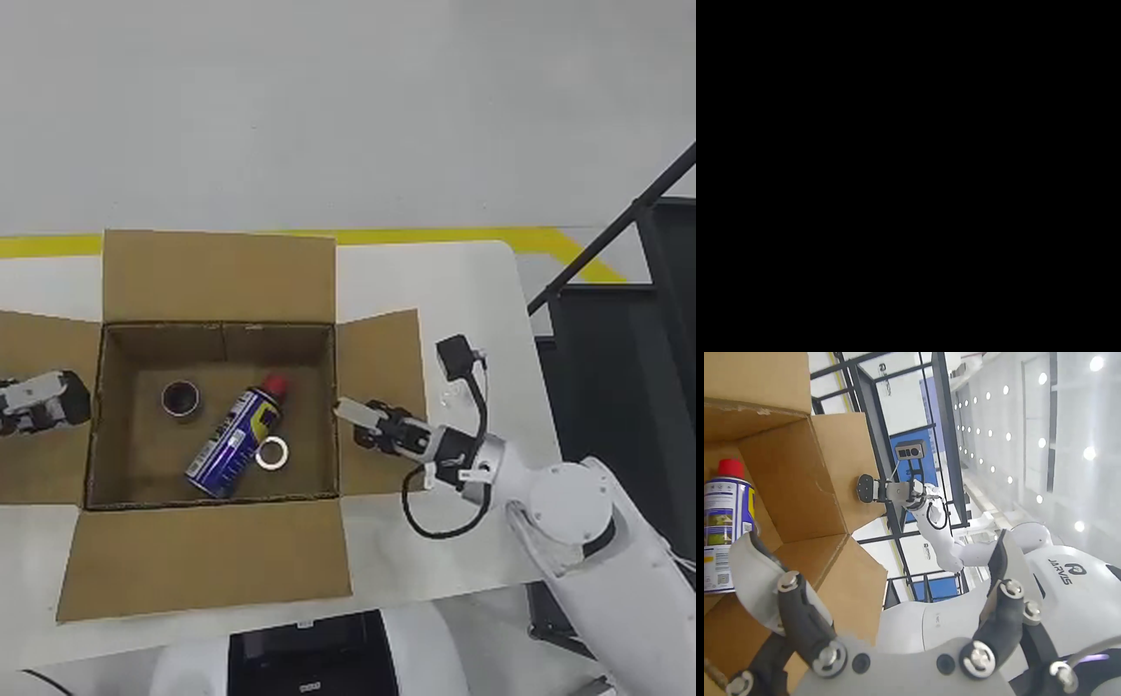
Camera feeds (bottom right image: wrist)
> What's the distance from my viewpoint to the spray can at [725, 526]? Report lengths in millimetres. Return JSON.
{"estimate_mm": 242}
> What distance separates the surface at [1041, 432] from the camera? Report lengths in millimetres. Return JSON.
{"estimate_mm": 5029}
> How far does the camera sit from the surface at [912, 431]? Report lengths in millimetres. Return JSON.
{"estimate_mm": 2822}
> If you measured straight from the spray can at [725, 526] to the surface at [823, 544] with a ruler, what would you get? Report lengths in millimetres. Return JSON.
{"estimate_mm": 162}
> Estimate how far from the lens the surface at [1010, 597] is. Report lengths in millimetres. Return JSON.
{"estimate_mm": 74}
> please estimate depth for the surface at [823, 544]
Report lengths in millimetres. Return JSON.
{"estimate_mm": 383}
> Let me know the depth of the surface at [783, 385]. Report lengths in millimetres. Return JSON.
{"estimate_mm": 244}
